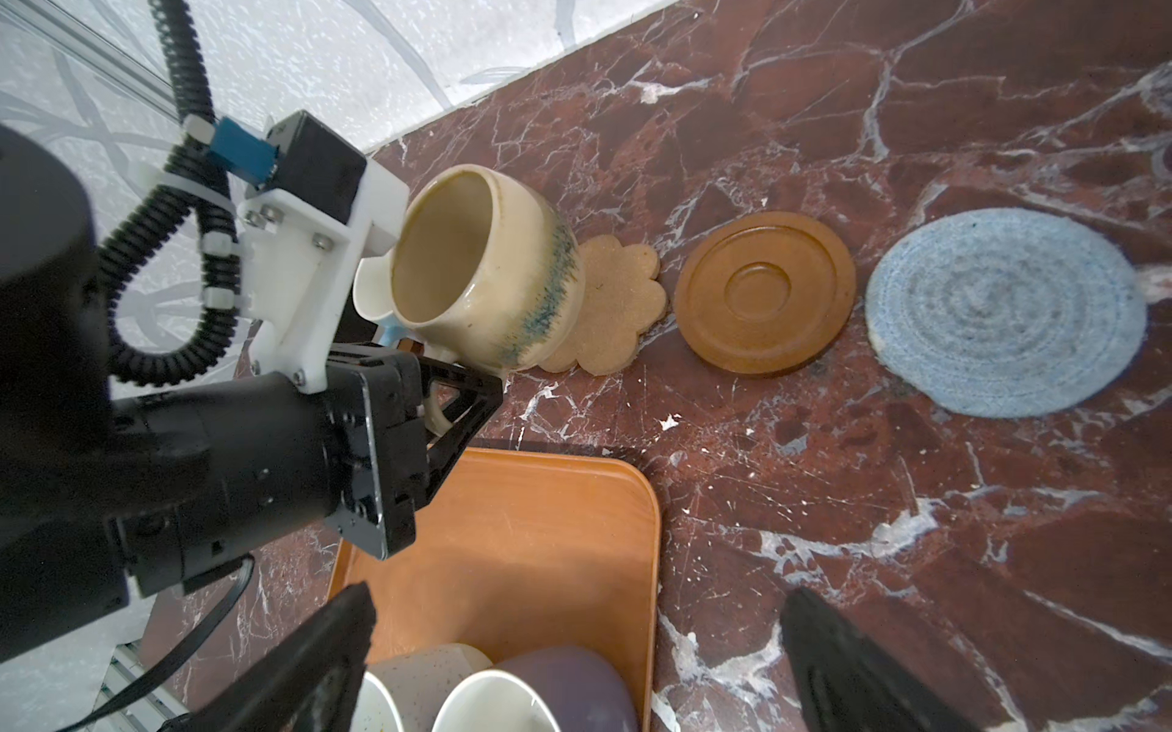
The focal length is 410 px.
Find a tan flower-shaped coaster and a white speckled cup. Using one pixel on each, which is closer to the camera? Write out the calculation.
Tan flower-shaped coaster: at (624, 303), depth ≈ 32.4 cm
White speckled cup: at (409, 684), depth ≈ 22.5 cm
Comparison: 22.5 < 32.4
Answer: white speckled cup
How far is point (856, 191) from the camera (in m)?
0.27
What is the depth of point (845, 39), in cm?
30.5
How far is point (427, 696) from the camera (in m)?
0.23
